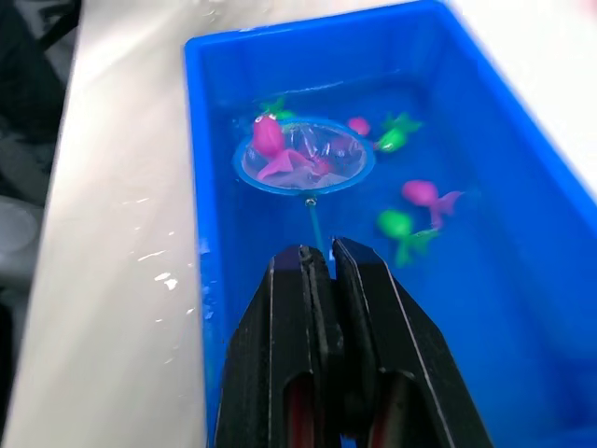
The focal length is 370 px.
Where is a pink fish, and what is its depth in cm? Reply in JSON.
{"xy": [422, 193], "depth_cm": 23.4}
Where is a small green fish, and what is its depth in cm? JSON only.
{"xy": [270, 107], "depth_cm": 28.3}
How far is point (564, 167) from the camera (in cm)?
18.5
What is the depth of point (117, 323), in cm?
23.3
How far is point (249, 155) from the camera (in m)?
0.20
